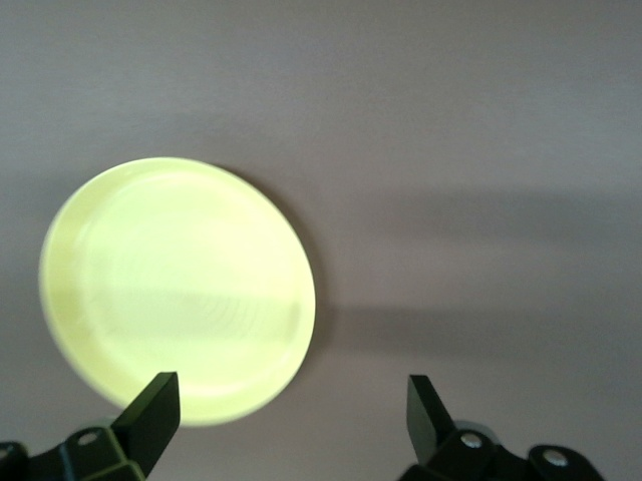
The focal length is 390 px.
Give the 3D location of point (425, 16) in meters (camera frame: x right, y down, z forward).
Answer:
(0.060, -0.132, 0.225)

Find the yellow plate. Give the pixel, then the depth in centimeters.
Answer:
[178,289], 26.7 centimeters

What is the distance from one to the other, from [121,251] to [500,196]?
0.252 metres

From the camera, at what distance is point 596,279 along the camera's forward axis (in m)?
0.248

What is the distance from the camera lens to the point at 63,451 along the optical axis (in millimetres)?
101

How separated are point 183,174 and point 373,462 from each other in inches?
9.76

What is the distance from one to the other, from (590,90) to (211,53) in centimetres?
22.8

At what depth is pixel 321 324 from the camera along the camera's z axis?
0.270 metres

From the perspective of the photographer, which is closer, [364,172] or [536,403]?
[364,172]

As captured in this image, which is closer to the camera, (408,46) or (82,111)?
(408,46)

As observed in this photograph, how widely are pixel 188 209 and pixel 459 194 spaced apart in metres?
0.175

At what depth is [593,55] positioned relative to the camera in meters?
0.222

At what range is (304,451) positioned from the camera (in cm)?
29.3

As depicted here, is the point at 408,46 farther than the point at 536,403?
No

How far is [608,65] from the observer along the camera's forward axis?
222 mm

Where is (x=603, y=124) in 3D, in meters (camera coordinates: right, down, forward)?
(0.167, -0.070, 0.229)

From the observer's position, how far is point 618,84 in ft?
0.735

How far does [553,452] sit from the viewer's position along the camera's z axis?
97 millimetres
